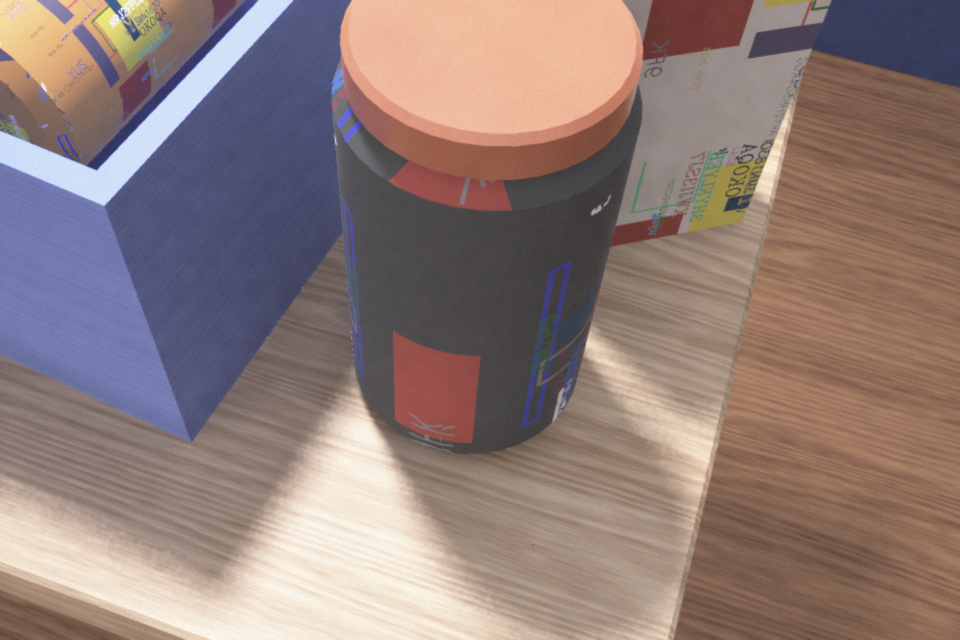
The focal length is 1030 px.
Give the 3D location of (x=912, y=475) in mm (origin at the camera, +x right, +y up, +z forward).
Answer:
(598, -215, 1420)

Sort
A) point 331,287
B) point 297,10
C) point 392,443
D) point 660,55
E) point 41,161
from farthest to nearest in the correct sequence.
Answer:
point 331,287 → point 392,443 → point 660,55 → point 297,10 → point 41,161

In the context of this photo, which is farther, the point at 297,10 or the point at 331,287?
the point at 331,287

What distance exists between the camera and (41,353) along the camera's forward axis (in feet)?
1.125

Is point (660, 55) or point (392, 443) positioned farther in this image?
point (392, 443)

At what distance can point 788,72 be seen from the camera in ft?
1.145

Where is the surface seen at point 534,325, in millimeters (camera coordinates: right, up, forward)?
(15, -2, 287)

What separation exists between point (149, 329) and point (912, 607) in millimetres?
1261

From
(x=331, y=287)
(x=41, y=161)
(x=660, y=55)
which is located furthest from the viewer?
(x=331, y=287)

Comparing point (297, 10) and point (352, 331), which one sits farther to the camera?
point (352, 331)

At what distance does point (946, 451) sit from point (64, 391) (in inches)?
53.63

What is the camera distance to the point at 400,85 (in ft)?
0.773

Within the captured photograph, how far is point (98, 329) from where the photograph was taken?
1.006 feet

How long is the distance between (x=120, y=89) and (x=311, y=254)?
9.2 centimetres

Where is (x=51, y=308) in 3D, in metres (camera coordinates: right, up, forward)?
(-0.129, 0.003, 0.310)

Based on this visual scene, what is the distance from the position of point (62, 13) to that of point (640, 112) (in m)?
0.215

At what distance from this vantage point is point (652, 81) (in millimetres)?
334

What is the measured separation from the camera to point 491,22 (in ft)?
0.821

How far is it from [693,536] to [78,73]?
26.4 centimetres

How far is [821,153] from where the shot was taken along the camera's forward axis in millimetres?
1773

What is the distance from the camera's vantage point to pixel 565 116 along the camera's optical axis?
0.764 feet

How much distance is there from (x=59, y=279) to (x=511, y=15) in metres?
0.147

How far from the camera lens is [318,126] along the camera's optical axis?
34.4cm
